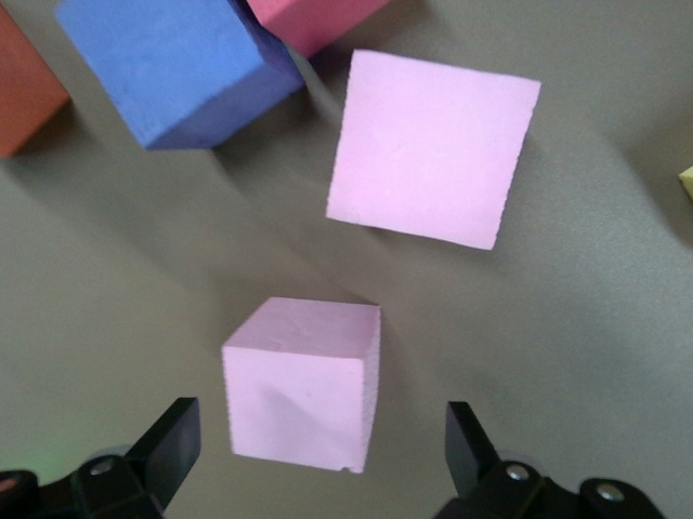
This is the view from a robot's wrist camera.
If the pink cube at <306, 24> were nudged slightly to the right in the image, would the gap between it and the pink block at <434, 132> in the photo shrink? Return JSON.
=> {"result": "yes"}
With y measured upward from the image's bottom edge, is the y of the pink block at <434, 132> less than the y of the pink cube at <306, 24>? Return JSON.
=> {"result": "yes"}
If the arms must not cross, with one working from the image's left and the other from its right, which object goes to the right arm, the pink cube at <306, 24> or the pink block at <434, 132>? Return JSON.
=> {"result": "the pink block"}
